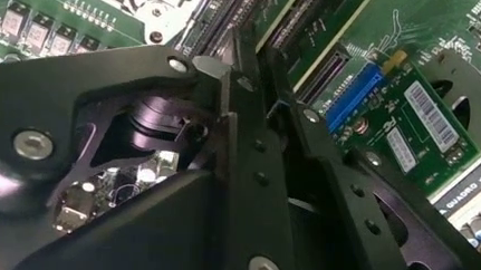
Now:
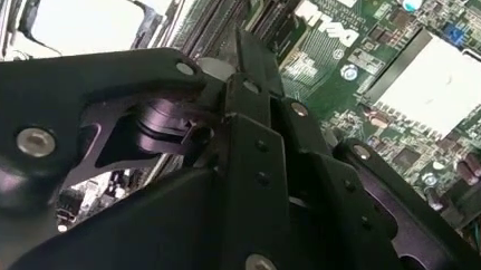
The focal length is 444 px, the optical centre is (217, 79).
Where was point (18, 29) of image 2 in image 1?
out of view
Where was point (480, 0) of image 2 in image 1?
out of view
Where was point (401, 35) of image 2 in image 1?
out of view
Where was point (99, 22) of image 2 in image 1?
out of view
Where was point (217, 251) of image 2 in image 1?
on the gripper
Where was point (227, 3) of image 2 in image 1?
out of view
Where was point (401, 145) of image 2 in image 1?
out of view
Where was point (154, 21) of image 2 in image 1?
out of view
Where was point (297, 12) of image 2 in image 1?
out of view
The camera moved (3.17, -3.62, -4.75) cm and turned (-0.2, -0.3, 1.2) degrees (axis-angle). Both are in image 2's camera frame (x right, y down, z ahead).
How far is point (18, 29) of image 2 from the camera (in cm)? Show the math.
Match in image 1: out of view, so can't triangulate
Estimated depth ≈ 20.4 cm
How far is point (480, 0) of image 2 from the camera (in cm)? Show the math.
Match in image 1: out of view, so can't triangulate
Estimated depth ≈ 19.6 cm
